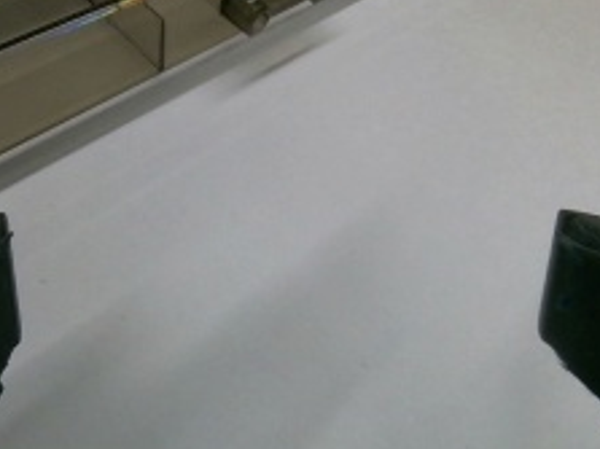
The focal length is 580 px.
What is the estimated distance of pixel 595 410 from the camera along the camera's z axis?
136mm

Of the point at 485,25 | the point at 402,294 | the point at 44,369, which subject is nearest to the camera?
the point at 44,369

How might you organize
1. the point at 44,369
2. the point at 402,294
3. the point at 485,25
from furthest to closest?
the point at 485,25 → the point at 402,294 → the point at 44,369

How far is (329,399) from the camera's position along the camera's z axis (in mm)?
123

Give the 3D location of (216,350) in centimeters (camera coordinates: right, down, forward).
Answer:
(-1.8, 2.6, 12.2)

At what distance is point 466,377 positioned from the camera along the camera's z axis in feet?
0.435

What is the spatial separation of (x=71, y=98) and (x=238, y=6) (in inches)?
1.95

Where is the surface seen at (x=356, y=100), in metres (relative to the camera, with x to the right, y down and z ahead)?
(0.016, -0.036, 0.169)

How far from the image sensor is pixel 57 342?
0.377 ft

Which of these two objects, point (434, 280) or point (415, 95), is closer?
point (434, 280)

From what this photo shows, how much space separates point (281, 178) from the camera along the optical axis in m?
0.149

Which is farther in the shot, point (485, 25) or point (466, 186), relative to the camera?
point (485, 25)

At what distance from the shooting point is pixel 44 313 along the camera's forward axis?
4.61 inches

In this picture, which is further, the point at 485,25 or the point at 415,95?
the point at 485,25

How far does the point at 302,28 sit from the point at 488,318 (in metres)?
0.100

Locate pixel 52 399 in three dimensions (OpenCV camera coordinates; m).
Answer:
(-0.048, 0.034, 0.109)

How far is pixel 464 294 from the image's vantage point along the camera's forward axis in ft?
0.472

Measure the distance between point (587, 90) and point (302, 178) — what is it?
10.3 cm

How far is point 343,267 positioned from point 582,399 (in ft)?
0.189

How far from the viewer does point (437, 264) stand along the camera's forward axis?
146mm

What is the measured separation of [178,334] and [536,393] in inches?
3.07

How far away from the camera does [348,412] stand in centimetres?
12.2
